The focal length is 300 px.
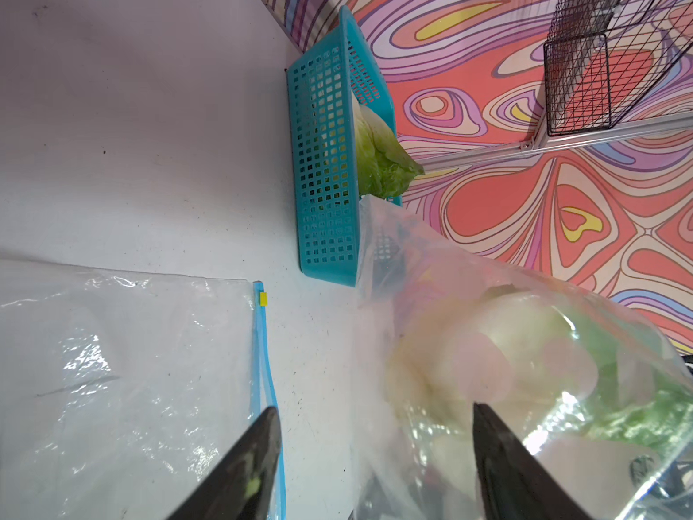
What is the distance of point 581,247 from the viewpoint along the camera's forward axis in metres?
0.727

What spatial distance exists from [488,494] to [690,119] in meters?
1.067

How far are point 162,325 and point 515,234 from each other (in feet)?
2.749

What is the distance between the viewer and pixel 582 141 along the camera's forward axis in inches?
29.19

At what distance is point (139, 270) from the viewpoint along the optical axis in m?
0.228

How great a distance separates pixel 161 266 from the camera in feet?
0.799

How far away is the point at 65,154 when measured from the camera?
195mm

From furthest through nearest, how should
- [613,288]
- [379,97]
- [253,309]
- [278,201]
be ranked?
[613,288] → [379,97] → [278,201] → [253,309]

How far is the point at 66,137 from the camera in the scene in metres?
0.195

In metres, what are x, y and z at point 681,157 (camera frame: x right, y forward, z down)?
(0.842, 0.659, -0.241)

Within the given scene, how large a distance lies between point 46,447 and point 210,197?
0.190m

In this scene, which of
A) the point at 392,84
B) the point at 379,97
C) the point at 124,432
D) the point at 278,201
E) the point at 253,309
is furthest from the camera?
the point at 392,84

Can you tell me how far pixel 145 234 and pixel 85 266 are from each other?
0.043 metres

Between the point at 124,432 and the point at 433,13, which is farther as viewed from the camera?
the point at 433,13

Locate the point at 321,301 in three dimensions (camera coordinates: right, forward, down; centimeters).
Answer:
(-3.7, 47.0, 6.0)

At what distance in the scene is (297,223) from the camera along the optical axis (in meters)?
0.420

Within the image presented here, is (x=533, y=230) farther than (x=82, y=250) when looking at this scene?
Yes

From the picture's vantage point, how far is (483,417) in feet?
0.279

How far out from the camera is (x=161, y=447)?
234mm

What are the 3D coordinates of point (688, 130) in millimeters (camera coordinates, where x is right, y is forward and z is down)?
(864, 659, -305)

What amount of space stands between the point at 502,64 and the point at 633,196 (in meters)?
0.505

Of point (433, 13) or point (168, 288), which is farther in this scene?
point (433, 13)

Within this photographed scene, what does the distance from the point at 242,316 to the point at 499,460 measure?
11.13 inches
